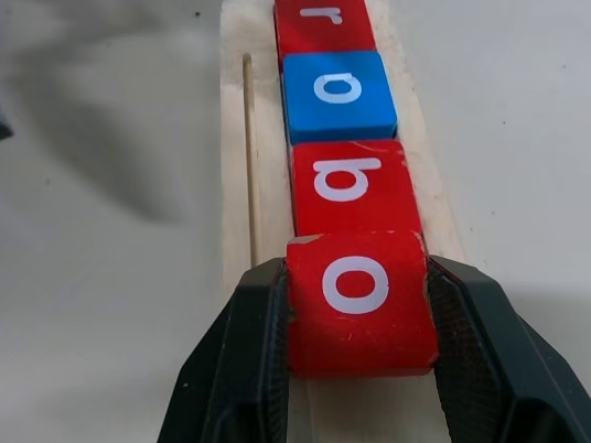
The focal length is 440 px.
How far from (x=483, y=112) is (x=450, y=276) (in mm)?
78

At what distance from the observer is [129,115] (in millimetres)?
136

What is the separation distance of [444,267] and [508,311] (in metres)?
0.018

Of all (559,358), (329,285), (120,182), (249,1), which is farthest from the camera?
(249,1)

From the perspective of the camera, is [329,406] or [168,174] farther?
[168,174]

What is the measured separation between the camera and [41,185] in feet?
0.404

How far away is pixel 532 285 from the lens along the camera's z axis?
0.108 meters

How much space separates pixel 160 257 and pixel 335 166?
50 millimetres

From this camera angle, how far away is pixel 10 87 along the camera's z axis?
0.141m

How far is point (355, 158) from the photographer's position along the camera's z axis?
0.373ft

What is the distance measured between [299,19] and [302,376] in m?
0.112

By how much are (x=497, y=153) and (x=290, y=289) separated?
0.267 ft

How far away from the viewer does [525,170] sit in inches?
4.96

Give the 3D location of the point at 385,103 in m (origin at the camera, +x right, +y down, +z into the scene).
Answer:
(0.025, -0.033, 0.122)

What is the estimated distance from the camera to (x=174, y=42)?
152mm

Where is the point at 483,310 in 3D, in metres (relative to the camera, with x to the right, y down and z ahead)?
(0.031, 0.015, 0.070)

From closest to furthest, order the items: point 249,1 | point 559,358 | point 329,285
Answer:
point 559,358 < point 329,285 < point 249,1

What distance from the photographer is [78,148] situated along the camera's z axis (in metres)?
0.130

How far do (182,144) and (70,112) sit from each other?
3.9 cm

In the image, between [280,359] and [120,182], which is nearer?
[280,359]

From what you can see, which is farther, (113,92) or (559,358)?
(113,92)

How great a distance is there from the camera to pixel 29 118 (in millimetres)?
135

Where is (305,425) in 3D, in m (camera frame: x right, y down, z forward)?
(0.002, 0.042, 0.089)
